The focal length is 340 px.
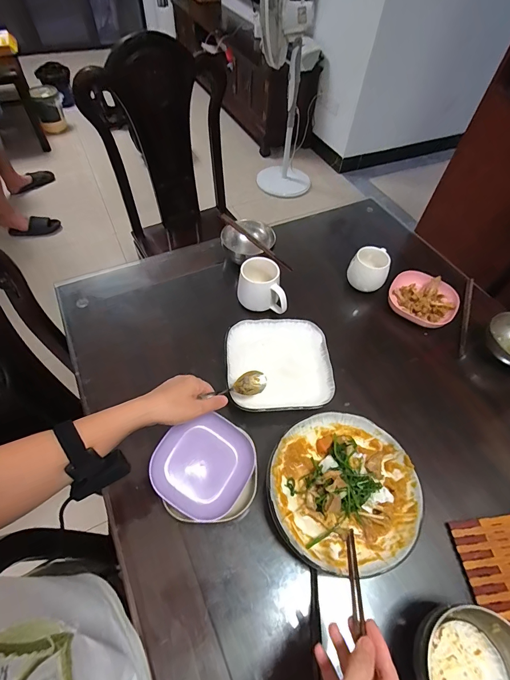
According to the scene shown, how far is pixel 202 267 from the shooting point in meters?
0.833

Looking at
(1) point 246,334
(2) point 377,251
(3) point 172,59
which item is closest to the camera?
(1) point 246,334

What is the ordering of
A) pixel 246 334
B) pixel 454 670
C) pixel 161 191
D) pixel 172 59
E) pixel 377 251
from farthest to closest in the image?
pixel 161 191 > pixel 172 59 > pixel 377 251 > pixel 246 334 > pixel 454 670

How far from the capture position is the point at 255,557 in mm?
487

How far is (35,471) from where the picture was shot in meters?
0.357

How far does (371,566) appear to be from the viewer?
0.453 metres

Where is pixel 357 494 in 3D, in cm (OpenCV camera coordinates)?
(14.9, 22.5, 49.3)

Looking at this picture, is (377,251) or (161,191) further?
(161,191)

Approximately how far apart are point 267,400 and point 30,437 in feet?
1.200

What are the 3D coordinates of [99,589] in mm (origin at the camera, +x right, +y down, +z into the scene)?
(-190, 305, 413)

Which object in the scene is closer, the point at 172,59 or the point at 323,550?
the point at 323,550

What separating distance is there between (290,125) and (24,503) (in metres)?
2.580

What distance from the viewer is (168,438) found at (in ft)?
1.679

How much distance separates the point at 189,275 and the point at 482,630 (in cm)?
78.3

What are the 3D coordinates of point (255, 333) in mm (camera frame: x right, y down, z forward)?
(2, -13, 691)

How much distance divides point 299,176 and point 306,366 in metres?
2.351

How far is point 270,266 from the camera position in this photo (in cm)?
71.7

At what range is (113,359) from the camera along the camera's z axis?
67.2cm

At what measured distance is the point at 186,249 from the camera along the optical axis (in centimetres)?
87.9

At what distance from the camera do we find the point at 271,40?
187.5 cm

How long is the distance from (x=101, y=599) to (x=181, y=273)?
626mm

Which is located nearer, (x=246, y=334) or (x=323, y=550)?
(x=323, y=550)

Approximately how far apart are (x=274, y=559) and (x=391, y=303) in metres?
0.563
